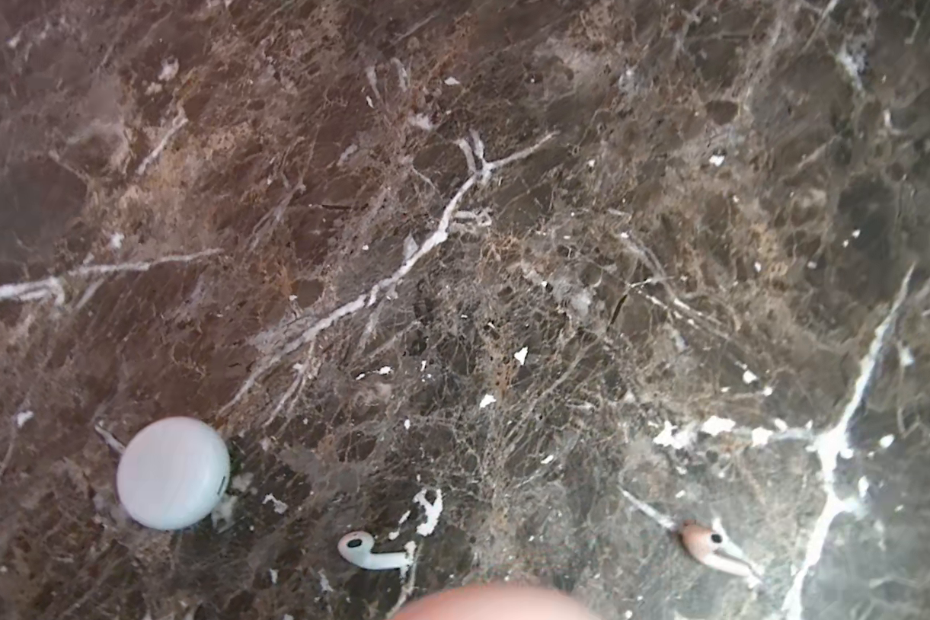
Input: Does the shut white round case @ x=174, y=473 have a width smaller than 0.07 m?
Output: Yes
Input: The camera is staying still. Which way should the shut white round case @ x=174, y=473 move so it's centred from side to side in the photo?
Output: right
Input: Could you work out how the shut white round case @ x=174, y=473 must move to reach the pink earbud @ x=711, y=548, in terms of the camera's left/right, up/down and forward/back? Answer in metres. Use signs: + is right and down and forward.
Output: (+0.243, +0.029, -0.011)
